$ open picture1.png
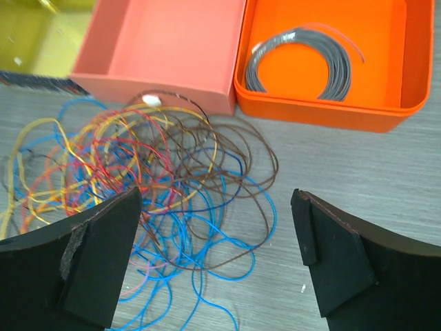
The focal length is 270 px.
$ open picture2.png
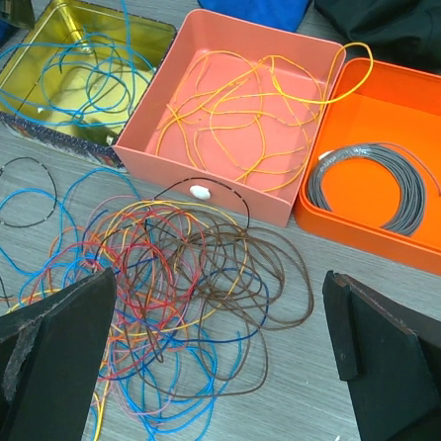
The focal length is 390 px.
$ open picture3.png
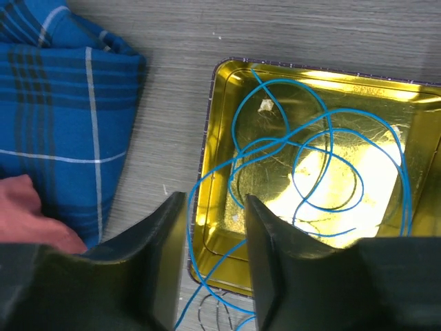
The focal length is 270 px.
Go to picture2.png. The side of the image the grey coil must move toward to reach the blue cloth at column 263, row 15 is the left.
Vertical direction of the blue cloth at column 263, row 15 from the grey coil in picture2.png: up
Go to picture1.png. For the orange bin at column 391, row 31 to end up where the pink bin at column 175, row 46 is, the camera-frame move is 0.26m to the left, 0.00m down and 0.04m forward.
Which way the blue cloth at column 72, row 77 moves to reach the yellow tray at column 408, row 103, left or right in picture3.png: right.
